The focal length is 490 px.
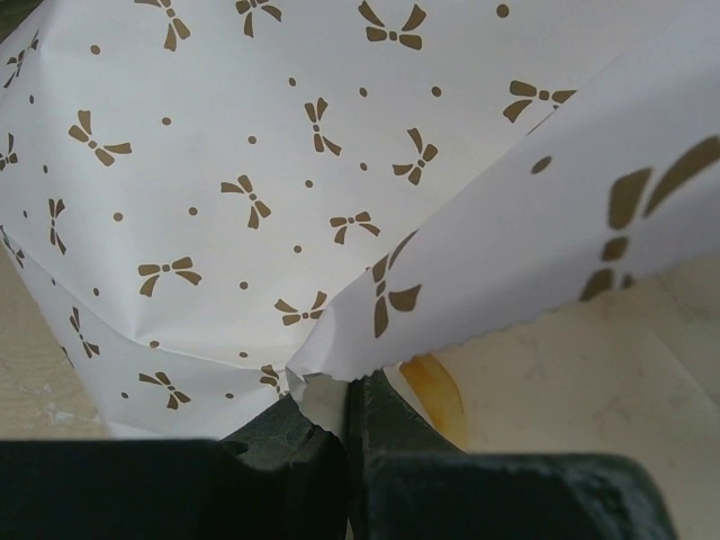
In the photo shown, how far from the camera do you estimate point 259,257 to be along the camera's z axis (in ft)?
0.589

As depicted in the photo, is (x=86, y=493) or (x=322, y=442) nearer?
(x=86, y=493)

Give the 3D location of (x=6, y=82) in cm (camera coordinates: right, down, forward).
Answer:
(-13.8, -7.3, 19.3)

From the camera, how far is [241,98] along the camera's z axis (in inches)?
6.96

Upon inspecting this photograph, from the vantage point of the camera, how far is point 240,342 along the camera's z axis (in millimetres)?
175

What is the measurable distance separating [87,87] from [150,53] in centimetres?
2.6

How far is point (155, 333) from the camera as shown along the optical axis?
17.5cm

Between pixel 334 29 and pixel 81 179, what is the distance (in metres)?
0.106

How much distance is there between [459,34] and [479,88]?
0.020 m

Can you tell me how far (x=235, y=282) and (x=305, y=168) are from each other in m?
0.049

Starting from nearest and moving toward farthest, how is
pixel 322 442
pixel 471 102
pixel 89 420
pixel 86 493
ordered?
pixel 86 493, pixel 322 442, pixel 471 102, pixel 89 420

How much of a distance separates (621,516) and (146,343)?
173mm

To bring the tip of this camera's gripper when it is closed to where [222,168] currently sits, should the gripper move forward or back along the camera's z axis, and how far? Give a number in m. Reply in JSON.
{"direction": "forward", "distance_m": 0.030}

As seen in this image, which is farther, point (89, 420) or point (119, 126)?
point (89, 420)

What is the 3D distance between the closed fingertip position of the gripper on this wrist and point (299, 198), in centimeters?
6.5

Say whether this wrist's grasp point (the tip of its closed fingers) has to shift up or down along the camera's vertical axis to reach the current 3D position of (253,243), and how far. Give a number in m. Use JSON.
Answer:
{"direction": "up", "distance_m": 0.035}

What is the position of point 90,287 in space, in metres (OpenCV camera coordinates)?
(-0.099, 0.006, 0.181)

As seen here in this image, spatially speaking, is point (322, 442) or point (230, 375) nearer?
point (322, 442)

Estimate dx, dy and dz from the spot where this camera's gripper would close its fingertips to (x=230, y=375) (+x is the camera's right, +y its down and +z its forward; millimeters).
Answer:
(-44, 12, 24)

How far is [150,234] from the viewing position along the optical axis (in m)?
0.177

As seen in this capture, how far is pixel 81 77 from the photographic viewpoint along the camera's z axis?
0.582 ft

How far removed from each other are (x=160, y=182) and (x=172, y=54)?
0.152ft

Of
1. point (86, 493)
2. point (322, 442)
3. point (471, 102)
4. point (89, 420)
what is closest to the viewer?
point (86, 493)

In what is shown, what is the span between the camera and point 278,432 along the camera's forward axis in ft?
0.266

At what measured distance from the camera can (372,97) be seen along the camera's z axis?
0.575ft

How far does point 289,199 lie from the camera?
181 mm

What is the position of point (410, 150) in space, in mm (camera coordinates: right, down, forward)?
(19, -44, 178)
